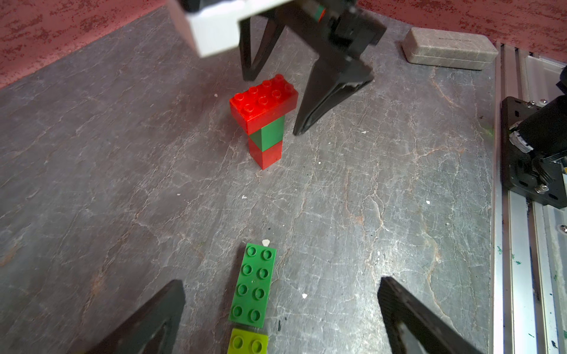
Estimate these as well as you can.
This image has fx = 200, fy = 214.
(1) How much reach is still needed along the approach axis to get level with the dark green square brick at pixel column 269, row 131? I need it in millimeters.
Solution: around 154 mm
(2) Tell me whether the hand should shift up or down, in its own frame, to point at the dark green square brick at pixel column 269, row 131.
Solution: up
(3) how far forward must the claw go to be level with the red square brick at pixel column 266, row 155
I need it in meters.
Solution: around 0.171 m
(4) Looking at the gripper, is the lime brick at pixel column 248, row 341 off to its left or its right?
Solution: left
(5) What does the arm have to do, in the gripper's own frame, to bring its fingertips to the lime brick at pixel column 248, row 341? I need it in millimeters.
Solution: left by 28 mm, down by 105 mm, forward by 28 mm
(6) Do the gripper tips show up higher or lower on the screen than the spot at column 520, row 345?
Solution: higher
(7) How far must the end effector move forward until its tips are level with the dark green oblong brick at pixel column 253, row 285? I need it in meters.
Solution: around 0.061 m
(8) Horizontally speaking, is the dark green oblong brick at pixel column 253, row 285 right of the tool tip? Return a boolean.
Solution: false
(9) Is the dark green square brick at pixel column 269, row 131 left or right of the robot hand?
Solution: left
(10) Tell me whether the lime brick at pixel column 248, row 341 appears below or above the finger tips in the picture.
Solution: below
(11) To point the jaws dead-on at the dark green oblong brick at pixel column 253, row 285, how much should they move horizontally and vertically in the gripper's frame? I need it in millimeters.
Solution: left by 26 mm, down by 83 mm
